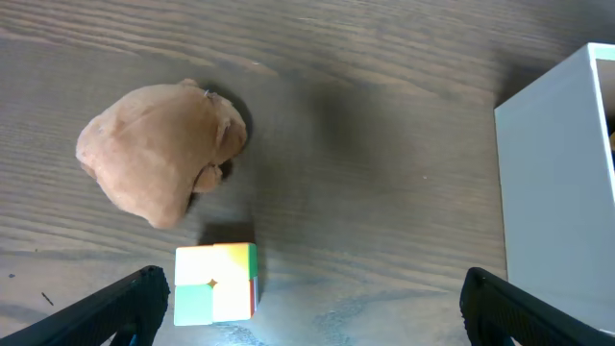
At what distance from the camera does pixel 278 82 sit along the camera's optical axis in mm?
299

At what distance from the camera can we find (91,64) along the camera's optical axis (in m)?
0.292

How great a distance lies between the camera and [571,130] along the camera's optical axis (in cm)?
21.6

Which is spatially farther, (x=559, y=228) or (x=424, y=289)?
(x=424, y=289)

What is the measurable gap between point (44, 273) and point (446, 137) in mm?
363

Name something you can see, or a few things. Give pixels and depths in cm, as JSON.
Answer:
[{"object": "small colour cube", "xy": [215, 282], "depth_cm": 20.6}]

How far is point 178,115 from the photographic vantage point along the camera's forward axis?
0.655ft

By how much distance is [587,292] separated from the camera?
200 millimetres

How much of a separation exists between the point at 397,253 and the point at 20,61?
1.267ft

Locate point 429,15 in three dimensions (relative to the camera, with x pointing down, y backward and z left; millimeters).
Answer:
(-168, -329, -126)

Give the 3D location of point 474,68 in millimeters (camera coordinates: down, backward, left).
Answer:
(-107, -317, -168)

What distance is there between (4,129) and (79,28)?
0.115m

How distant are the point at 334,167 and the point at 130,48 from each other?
0.228 metres

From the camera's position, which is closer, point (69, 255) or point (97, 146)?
point (97, 146)

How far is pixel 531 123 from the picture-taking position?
0.257 metres

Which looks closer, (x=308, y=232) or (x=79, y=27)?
(x=308, y=232)

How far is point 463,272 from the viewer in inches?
10.50

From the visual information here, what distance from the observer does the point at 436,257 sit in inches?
10.57
